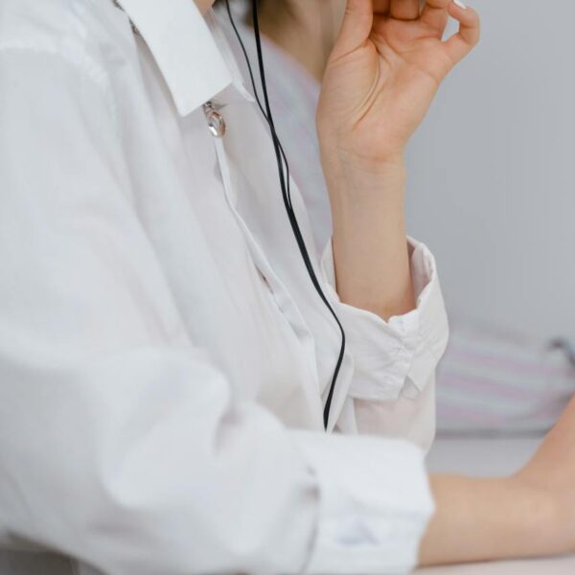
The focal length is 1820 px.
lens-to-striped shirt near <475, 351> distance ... 6 feet
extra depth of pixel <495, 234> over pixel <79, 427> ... 4 feet
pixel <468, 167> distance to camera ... 7 feet
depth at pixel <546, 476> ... 4 feet
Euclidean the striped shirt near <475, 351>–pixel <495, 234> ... 1 foot
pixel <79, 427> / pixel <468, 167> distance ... 4 feet
